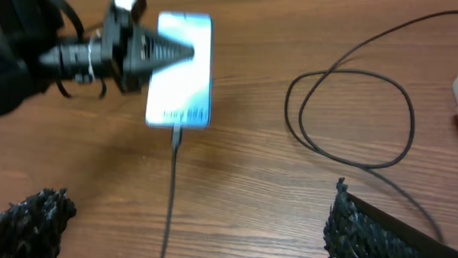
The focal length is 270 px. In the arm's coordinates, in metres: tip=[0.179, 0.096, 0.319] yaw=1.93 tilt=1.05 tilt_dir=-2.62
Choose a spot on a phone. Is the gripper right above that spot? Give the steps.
Phone: at (179, 86)
Where the gripper would land: below the picture
Offset right in the picture ≈ -0.068 m
Offset up in the picture ≈ 0.180 m
Picture right, in the arm's axes = (cos(yaw), sin(yaw)) = (cos(1.93), sin(1.93)) = (-0.352, 0.936)
Picture up, in the arm's axes = (-sin(yaw), cos(yaw)) = (-0.936, -0.352)
Move = offset right · picture right + offset up · picture up = -0.068 · (-0.352, 0.936) + 0.180 · (-0.936, -0.352) = (-0.145, -0.127) m
New position = tip + move = (0.179, 0.096) + (-0.145, -0.127) = (0.034, -0.031) m
Distance to move = √((-0.145)² + (-0.127)²) = 0.193 m
Lined up (within 0.02 m)? 0.193 ≥ 0.02, so no
